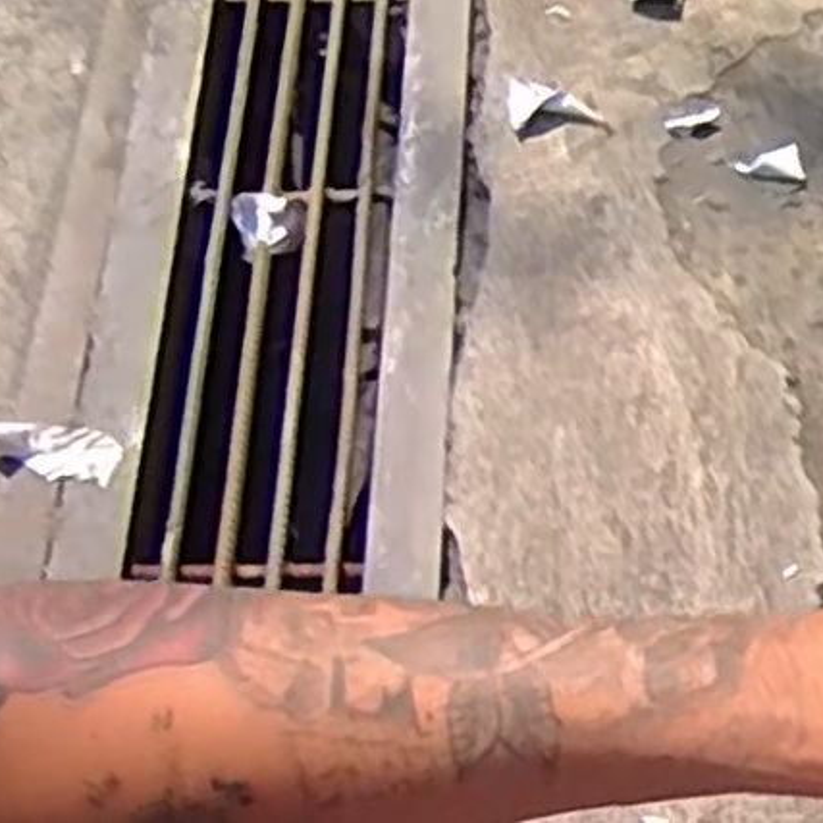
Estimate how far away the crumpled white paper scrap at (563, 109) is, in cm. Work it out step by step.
Endpoints: (508, 122), (601, 115)
Actual size ≈ 7.0 cm
Apparent size = √((601 - 508)² + (122 - 115)²) = 93 px
Focal length ≈ 1290 px
Depth = focal length · actual size / apparent size = 1290 · 7.0 / 93 = 97.1 cm
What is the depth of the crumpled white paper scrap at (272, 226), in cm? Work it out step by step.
Endpoints: (230, 217), (305, 217)
Actual size ≈ 5.7 cm
Apparent size = 305 - 230 = 75 px
Depth = focal length · actual size / apparent size = 1290 · 5.7 / 75 = 98.0 cm
